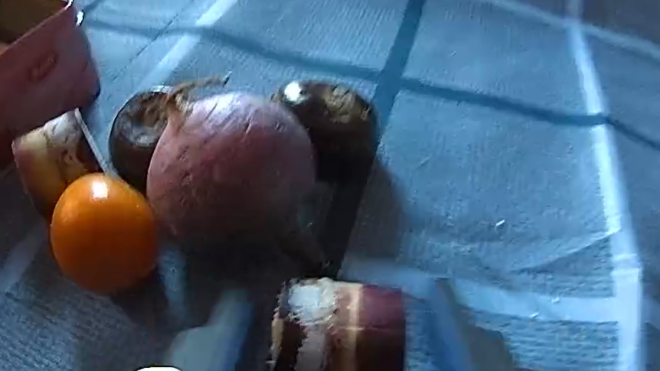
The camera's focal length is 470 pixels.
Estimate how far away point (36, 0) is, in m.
0.20
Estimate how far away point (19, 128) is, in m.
0.17
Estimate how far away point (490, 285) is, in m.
0.14
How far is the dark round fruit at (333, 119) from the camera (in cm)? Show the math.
Real size ≈ 3.7 cm
Opposite edges: (310, 80), (362, 168)
Apparent size = √((362 - 310)² + (168 - 80)²) = 102 px
Distance = focal length · real size / apparent size = 470 · 3.7 / 102 = 17.0 cm
